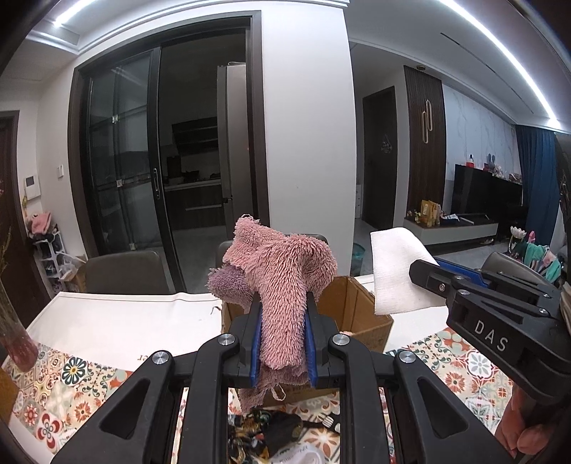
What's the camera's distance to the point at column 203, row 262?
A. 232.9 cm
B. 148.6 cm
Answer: A
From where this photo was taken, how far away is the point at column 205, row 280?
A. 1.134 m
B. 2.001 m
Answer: B
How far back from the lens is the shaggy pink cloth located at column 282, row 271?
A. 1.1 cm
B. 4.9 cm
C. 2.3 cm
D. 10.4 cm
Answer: D
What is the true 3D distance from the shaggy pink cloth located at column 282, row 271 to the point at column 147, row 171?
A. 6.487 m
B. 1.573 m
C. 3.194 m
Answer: B
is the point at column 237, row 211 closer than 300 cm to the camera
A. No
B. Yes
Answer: B
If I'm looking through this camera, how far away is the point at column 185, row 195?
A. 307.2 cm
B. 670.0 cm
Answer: A
